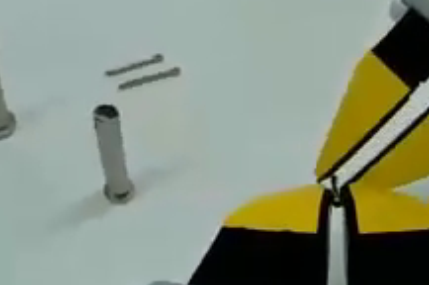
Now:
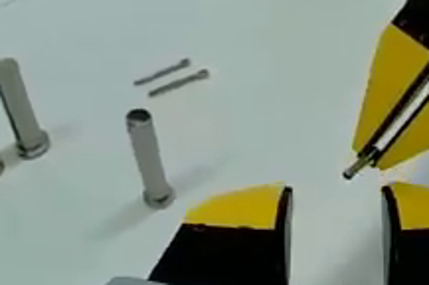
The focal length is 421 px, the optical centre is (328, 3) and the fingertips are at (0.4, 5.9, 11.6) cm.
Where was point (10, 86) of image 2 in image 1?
out of view
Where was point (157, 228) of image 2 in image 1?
[119, 224]
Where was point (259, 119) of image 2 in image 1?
[226, 124]
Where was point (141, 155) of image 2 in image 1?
[105, 149]
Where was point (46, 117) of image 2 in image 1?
[14, 99]
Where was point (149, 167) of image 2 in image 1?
[112, 161]
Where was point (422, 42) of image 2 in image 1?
[399, 75]
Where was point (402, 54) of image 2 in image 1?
[377, 84]
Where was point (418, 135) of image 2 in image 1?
[386, 172]
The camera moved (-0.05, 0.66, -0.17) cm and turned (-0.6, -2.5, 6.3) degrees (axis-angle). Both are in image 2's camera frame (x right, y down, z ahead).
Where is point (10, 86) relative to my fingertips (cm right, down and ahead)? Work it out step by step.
Match in image 1: out of view, so can't triangulate
Depth ≈ 18.8 cm
Right of the camera ≈ -18.3 cm
Down from the camera ≈ 4.8 cm
Offset = (right, down, depth) − fingertips = (-18.3, 4.8, 18.8) − (0.4, 5.9, 11.6) = (-18.7, -1.1, 7.2) cm
Between the fingers? no
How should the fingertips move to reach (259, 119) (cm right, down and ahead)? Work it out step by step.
Match in image 1: (226, 124)
Lens distortion: small
Corrected for the turn = (226, 124) rotated by (0.6, 2.5, -6.3) degrees = (259, 128)
Disparity in y = 128 − 119 = 9 px, too small to triangulate
Depth ≈ 28.3 cm
Right of the camera ≈ -4.8 cm
Down from the camera ≈ 8.1 cm
Offset = (right, down, depth) − fingertips = (-4.8, 8.1, 28.3) − (0.4, 5.9, 11.6) = (-5.2, 2.2, 16.7) cm
Between the fingers? no
